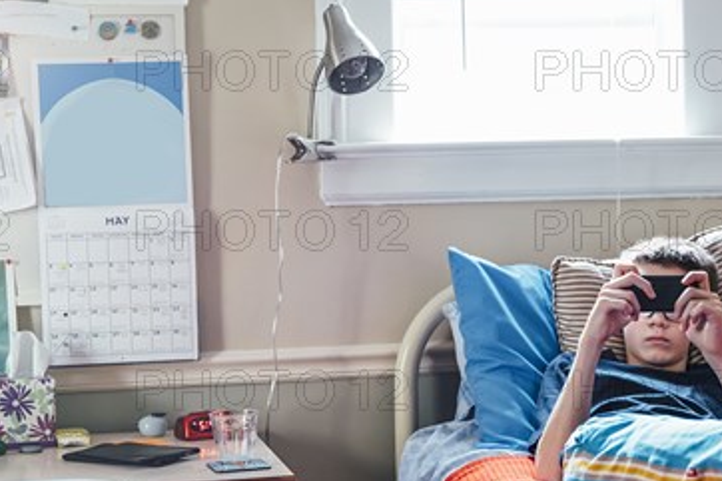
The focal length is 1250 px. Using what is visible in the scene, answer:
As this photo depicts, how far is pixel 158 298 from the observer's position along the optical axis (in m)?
2.48

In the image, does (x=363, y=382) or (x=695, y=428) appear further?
(x=363, y=382)

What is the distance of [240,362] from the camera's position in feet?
8.26

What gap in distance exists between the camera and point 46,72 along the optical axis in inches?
96.1

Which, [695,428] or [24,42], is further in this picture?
[24,42]

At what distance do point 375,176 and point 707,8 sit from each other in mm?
803

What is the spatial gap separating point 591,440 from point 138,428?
0.98 metres

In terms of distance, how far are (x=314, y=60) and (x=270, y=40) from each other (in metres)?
0.10

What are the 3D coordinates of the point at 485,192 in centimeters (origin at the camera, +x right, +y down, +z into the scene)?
(26, -10, 261)

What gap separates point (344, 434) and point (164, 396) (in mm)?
377

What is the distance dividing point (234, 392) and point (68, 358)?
0.34 metres

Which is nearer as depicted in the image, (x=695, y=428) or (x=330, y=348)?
(x=695, y=428)

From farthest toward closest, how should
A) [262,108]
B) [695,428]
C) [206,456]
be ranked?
[262,108] → [206,456] → [695,428]

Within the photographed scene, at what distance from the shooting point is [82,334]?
2.45m

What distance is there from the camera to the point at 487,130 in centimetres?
266

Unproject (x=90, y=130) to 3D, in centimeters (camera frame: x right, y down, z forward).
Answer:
(-53, -22, 246)

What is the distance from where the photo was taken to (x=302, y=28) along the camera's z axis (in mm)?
2556

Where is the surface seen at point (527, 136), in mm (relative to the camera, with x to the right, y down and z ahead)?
(351, -218, 2663)

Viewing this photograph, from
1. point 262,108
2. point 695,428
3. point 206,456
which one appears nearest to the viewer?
point 695,428

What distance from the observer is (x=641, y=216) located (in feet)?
8.79

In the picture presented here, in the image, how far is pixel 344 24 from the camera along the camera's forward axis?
2336 millimetres

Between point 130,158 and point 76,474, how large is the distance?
71 centimetres

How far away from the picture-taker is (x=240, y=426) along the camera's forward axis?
7.04 feet
